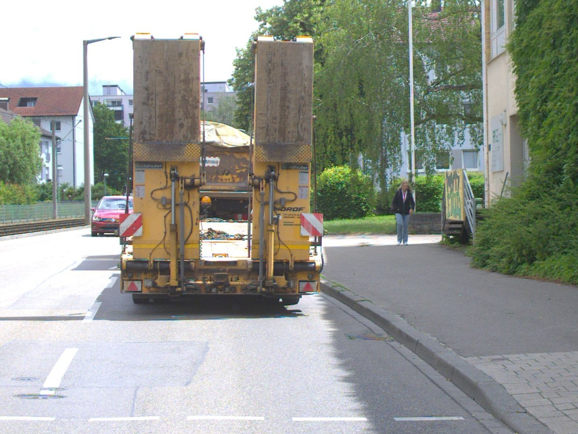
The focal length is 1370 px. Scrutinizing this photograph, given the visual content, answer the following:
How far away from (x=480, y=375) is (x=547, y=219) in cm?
1112

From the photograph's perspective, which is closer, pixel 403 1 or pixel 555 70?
pixel 555 70

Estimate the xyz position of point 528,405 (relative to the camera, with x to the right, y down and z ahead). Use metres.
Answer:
(1.70, 1.33, 9.77)

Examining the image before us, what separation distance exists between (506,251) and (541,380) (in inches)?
502

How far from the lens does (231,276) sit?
16960 mm

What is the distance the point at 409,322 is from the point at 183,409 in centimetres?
614

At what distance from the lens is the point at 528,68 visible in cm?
3069

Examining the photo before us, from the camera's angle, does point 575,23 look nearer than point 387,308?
No

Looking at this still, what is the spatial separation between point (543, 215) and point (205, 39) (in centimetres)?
818

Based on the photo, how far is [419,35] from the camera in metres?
48.2

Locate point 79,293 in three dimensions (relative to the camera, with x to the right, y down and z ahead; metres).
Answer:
(-3.34, 1.20, 21.71)

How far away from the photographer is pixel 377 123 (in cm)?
4981

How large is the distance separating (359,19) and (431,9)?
2.99 metres

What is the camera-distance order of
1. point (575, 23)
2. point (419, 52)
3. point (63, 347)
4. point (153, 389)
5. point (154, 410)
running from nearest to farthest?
1. point (154, 410)
2. point (153, 389)
3. point (63, 347)
4. point (575, 23)
5. point (419, 52)

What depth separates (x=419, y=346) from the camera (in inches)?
547

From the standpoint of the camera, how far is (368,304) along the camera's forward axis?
60.6 ft

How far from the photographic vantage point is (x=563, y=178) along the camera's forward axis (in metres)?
23.3

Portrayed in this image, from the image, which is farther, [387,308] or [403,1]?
[403,1]

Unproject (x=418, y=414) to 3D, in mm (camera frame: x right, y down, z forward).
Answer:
(938, 1419, 9965)

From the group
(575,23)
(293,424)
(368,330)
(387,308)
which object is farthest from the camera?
(575,23)

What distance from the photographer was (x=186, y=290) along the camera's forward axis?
1658cm

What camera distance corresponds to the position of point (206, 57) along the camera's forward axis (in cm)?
1652

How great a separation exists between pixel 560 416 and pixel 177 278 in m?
8.12
